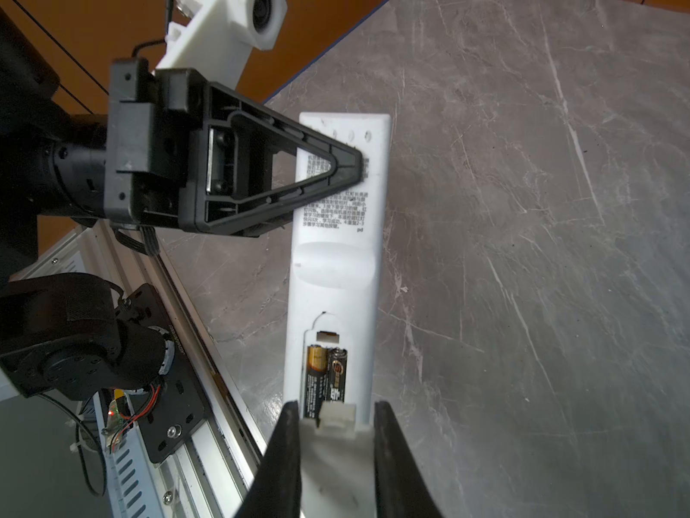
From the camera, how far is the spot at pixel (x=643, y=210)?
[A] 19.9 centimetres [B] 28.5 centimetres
B
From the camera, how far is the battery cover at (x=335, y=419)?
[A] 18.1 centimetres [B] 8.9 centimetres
B
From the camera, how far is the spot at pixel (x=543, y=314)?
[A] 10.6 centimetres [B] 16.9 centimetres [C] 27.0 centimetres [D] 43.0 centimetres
C
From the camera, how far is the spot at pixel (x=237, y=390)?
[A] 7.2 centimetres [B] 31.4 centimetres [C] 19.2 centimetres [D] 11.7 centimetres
B
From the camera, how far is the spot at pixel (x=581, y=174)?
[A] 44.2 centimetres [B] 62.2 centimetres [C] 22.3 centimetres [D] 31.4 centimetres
D
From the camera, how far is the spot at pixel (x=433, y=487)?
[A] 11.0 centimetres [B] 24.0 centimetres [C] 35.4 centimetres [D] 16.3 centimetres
B
